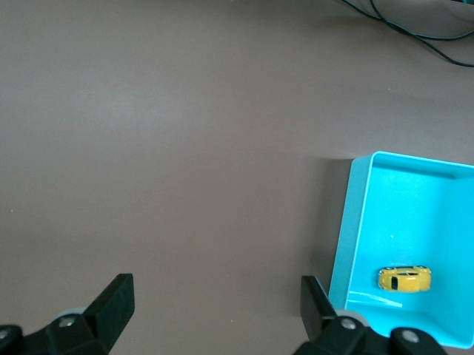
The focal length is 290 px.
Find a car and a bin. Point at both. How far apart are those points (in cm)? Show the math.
Car: at (404, 279), depth ≈ 56.6 cm
Bin: at (355, 221), depth ≈ 51.5 cm
Offset across the image ≈ 17.2 cm
Depth offset = 56.6 − 51.5 = 5.1 cm
Distance = √(offset across the image² + depth offset²) = √(17.2² + 5.1²) = 17.9 cm
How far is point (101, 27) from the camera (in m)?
0.56
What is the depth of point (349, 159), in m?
0.58
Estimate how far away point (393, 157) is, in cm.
49.6
